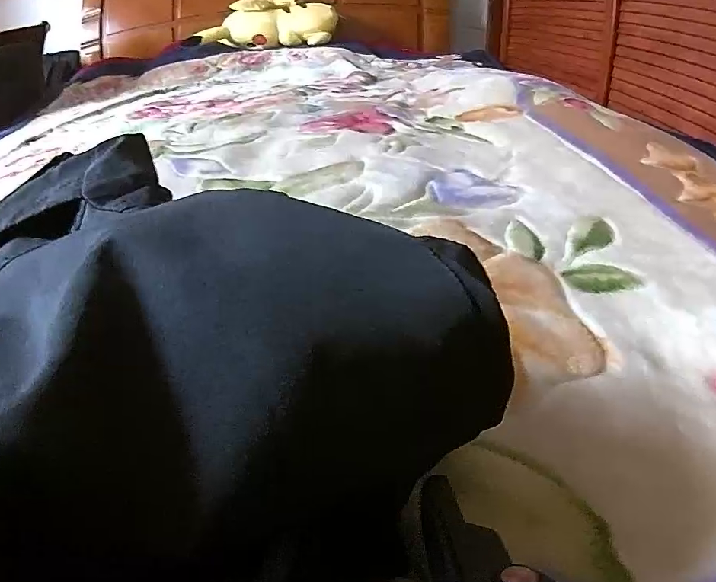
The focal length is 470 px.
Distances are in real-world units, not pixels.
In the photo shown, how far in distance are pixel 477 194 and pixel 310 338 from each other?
0.286 metres

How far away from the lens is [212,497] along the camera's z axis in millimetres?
69

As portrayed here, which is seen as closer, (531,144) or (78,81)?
(531,144)

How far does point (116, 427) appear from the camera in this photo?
0.223 ft

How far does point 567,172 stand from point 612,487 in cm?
30.1

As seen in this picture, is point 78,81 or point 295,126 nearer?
point 295,126

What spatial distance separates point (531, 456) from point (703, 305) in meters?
0.154

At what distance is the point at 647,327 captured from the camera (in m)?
0.204

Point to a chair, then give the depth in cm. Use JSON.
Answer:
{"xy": [5, 71], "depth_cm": 104.3}

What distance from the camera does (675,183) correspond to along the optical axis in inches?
13.04

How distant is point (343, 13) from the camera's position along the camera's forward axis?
1506 mm

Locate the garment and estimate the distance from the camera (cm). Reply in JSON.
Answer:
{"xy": [148, 383], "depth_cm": 7.5}

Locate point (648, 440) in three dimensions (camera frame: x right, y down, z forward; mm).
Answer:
(115, 54, 156)

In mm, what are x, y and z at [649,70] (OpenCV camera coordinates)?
(479, -396, 631)

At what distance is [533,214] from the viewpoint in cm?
31.3

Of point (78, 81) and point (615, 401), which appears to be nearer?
point (615, 401)

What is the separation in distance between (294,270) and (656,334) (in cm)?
19.0

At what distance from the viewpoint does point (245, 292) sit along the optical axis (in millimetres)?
90

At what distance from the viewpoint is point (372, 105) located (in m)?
0.645
